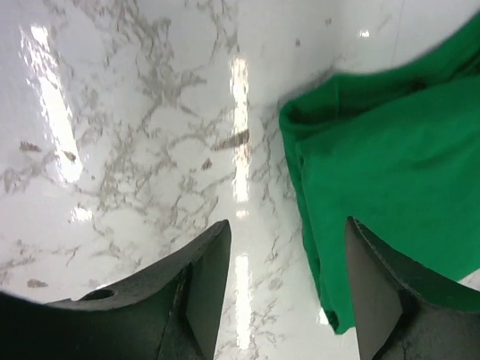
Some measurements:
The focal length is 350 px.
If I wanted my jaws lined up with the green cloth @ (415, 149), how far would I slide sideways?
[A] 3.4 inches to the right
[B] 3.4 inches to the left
[A] 3.4 inches to the right
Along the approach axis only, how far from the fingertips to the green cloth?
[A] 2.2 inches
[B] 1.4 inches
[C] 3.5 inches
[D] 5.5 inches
[C] 3.5 inches
